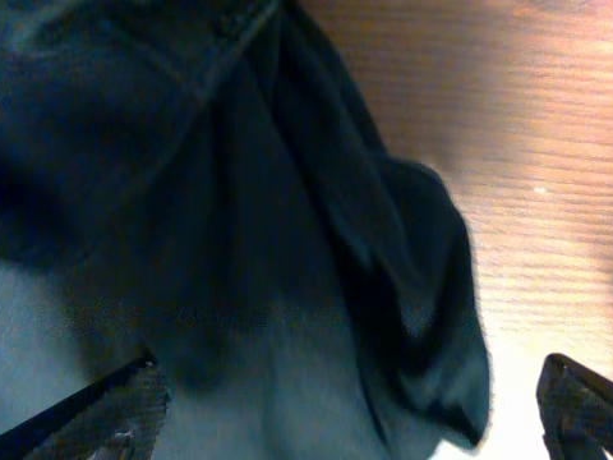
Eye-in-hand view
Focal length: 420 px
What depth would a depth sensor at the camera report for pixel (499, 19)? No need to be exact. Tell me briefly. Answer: Estimated at 0.12 meters.
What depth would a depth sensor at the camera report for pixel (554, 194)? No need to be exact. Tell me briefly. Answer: Estimated at 0.13 meters.
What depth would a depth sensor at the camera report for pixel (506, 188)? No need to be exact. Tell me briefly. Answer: Estimated at 0.13 meters.
